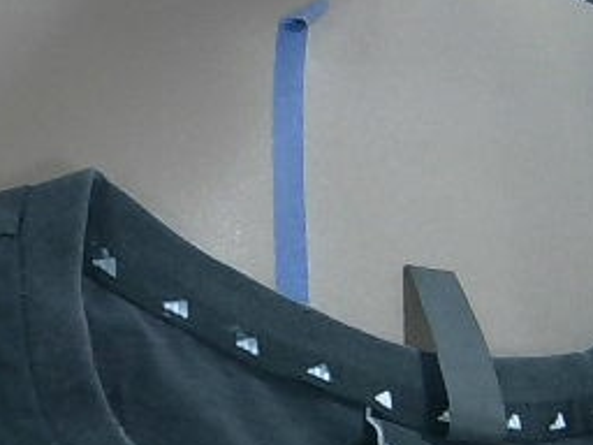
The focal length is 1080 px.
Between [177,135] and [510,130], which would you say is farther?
[510,130]

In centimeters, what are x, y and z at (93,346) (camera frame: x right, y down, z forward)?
(-4.8, 2.9, 25.0)

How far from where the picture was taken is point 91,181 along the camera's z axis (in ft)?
0.871

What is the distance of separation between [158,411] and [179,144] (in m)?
0.084

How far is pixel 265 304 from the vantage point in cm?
28.2

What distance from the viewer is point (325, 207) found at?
1.037ft

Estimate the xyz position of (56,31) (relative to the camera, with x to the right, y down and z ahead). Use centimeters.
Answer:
(-6.7, -5.3, 30.1)

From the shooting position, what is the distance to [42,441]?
232 mm

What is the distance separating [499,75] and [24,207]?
7.39 inches

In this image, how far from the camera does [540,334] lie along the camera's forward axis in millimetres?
331

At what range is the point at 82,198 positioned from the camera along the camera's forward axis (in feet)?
0.859

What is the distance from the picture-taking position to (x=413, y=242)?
32.6 cm

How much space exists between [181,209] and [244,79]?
54 mm

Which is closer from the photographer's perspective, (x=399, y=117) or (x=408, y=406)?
(x=408, y=406)

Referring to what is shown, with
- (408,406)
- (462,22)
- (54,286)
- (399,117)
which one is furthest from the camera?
(462,22)

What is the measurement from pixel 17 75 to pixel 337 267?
103 mm

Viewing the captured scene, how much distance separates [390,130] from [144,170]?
0.288 ft

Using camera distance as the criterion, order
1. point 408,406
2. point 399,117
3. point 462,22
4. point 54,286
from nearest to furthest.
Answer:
1. point 54,286
2. point 408,406
3. point 399,117
4. point 462,22

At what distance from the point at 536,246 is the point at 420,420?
8.5 centimetres

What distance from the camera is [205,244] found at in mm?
289

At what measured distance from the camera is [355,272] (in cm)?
30.9

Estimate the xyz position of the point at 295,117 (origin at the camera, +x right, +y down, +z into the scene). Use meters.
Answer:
(-0.001, -0.031, 0.328)
